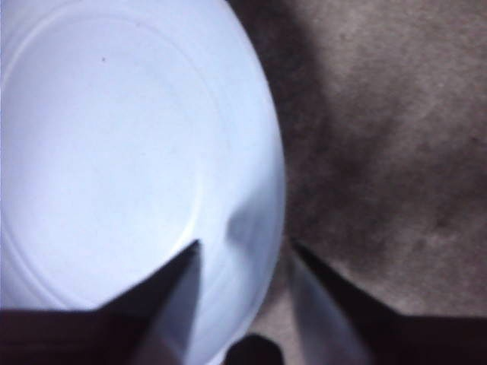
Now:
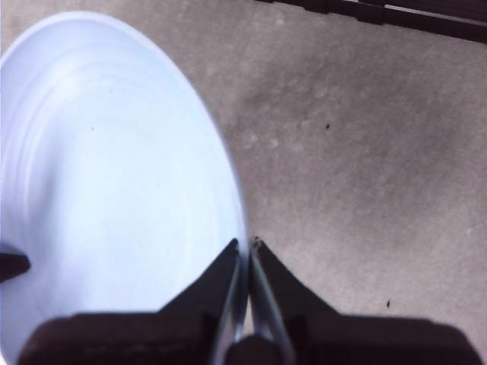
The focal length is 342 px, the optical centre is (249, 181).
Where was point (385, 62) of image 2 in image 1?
out of view
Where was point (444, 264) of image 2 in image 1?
out of view
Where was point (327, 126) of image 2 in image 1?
out of view
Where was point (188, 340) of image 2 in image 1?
on the gripper
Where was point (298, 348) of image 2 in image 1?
on the gripper
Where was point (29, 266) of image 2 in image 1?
out of view
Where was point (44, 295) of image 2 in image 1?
out of view
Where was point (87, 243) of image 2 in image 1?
out of view
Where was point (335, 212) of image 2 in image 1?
out of view
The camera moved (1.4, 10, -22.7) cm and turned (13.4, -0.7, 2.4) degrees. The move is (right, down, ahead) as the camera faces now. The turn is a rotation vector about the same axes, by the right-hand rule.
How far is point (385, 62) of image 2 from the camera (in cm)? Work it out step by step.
Same point in image 1: out of view, so can't triangulate
Depth by eye ≈ 31.2 cm
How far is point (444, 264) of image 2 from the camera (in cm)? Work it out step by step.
Same point in image 1: out of view, so can't triangulate
Depth by eye ≈ 28.3 cm
